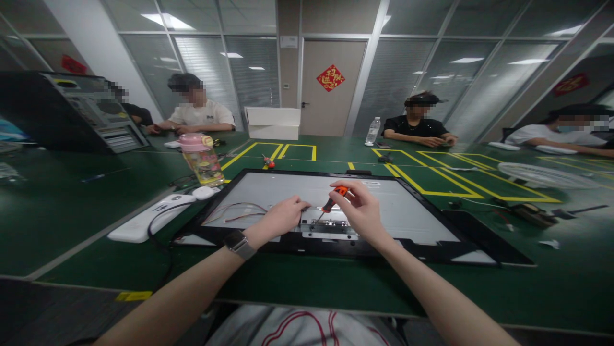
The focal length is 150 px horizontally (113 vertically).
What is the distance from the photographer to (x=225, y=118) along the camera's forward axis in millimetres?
1388

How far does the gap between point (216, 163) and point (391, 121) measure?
1.61m

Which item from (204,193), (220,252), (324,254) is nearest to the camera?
(220,252)

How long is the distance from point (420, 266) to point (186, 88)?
1.95 metres

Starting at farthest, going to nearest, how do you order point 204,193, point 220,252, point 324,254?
point 204,193 > point 324,254 > point 220,252

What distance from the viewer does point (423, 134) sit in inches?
55.45

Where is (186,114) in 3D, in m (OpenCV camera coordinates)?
(-1.172, -0.696, 1.477)

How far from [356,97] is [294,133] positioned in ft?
7.90

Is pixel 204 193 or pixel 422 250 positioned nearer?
pixel 422 250

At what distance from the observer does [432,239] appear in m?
0.32

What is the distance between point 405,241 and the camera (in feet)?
1.01

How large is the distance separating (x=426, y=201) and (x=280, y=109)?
3.164 ft

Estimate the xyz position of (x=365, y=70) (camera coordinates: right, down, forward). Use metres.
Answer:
(1.011, -2.067, 2.371)

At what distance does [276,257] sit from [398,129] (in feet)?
5.46

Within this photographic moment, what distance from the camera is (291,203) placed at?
33.7 centimetres

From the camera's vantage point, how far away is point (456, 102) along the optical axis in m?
2.96

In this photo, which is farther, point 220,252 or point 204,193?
point 204,193

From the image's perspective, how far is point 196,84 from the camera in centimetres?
131.5

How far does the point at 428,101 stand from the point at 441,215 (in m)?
1.39

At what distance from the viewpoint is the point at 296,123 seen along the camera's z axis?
1011mm

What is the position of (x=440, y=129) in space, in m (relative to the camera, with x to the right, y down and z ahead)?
(1.320, -0.478, 1.414)

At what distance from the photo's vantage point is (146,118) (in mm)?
1663
